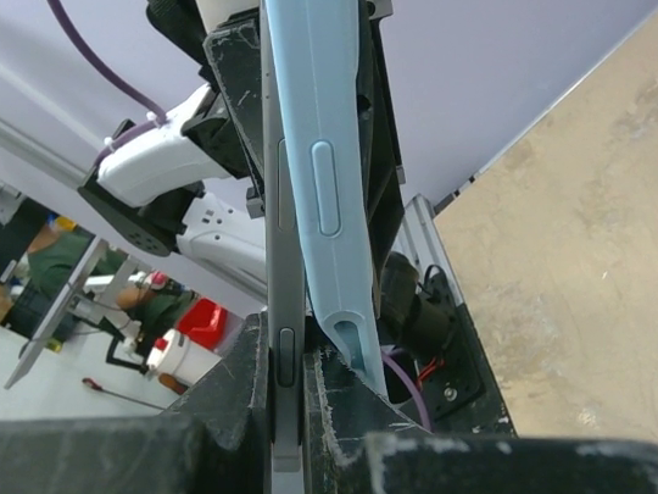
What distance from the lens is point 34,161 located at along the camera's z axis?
2.491 feet

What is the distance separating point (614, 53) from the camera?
2.233 feet

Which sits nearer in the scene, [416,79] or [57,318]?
[416,79]

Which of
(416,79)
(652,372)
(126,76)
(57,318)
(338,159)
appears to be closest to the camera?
(338,159)

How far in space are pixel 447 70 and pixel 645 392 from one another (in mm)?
484

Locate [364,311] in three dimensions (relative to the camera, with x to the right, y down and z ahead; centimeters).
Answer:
(0.7, 1.3, 10.8)

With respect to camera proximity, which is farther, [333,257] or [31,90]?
[31,90]

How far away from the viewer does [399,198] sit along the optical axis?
258 millimetres

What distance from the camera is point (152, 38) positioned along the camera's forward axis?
770 millimetres

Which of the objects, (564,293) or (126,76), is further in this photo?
(126,76)

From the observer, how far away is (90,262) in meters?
1.180

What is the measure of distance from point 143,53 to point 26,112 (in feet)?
0.861

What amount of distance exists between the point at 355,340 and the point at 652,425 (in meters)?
0.397

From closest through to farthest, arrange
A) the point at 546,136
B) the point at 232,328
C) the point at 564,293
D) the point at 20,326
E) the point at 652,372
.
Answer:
1. the point at 652,372
2. the point at 564,293
3. the point at 546,136
4. the point at 232,328
5. the point at 20,326

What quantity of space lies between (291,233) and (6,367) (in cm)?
314.0

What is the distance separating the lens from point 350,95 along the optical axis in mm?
89

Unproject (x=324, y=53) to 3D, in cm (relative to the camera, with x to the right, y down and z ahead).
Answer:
(-0.1, -3.1, 8.5)

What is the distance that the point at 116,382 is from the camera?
3.010 meters

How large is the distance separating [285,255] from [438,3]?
0.679 meters

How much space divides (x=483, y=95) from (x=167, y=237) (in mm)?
483

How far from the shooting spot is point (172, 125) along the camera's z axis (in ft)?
1.369

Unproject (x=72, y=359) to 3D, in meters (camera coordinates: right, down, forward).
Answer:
(-1.487, 0.648, 2.941)

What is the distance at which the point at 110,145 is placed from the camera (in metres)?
0.506
